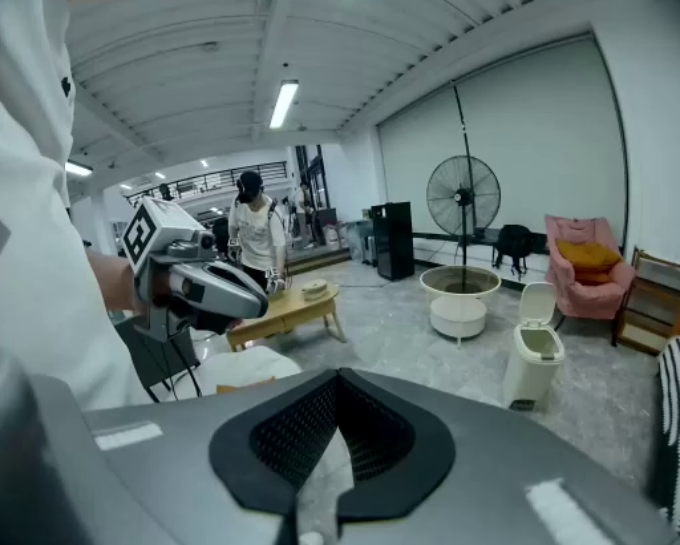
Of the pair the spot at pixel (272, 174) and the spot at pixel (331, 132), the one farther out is the spot at pixel (272, 174).
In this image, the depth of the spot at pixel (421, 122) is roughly 2.49 m.
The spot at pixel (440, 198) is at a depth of 1.81 m.
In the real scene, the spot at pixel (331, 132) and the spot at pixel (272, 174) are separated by 3.36 m, point to point.
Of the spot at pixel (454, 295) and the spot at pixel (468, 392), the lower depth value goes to the spot at pixel (468, 392).
